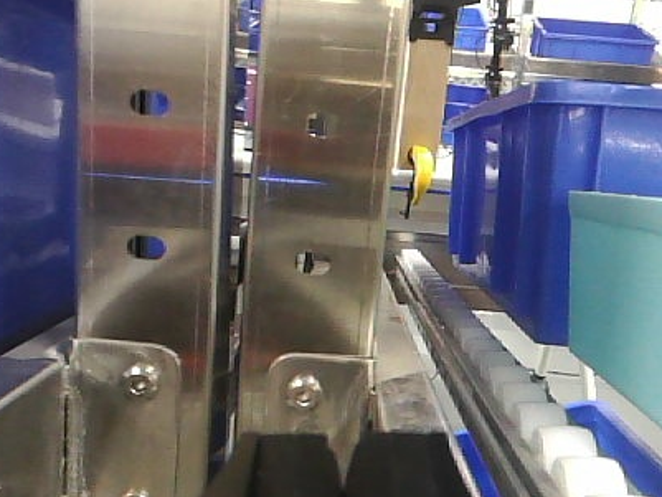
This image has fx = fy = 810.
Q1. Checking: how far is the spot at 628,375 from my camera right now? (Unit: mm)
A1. 423 mm

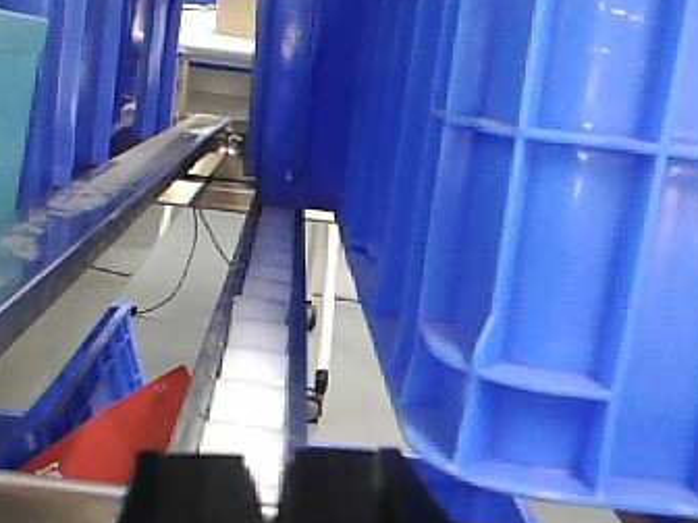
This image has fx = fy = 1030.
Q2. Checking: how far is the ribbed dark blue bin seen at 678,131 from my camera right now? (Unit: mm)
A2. 223 mm

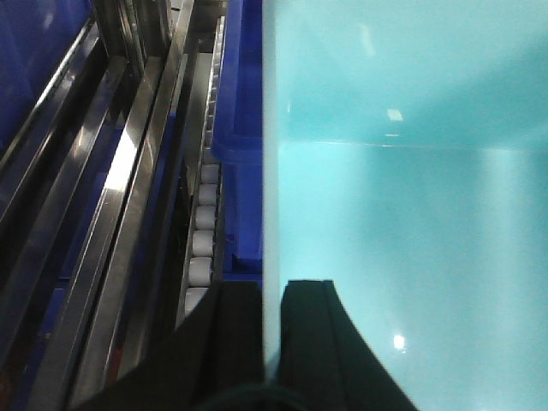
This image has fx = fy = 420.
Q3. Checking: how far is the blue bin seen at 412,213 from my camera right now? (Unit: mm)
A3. 223 mm

